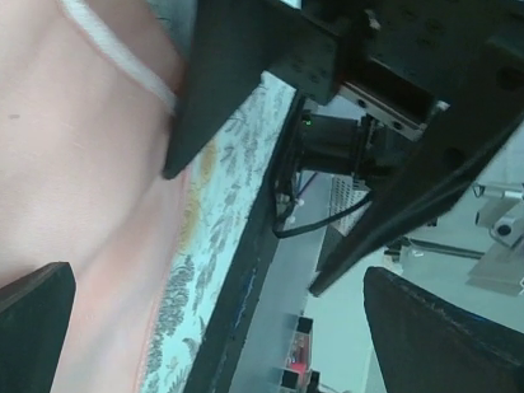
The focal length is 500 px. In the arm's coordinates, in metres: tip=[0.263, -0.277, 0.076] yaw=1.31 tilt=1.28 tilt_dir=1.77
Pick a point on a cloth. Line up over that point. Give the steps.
Cloth: at (4, 71)
Where the gripper would land: (54, 245)
Offset right in the picture ≈ -0.009 m
Offset up in the picture ≈ 0.058 m
Picture right, in the arm's axes = (cos(yaw), sin(yaw)) = (cos(1.31), sin(1.31)) = (0.258, 0.966)
Picture up, in the arm's axes = (-sin(yaw), cos(yaw)) = (-0.966, 0.258)
Move = offset right · picture right + offset up · picture up = -0.009 · (0.258, 0.966) + 0.058 · (-0.966, 0.258) = (-0.058, 0.006) m
Target = tip + move = (0.263, -0.277) + (-0.058, 0.006) = (0.205, -0.271) m
Distance to move = √((-0.058)² + 0.006²) = 0.058 m
Lined up to begin with (within 0.02 m)? 0.058 ≥ 0.02, so no
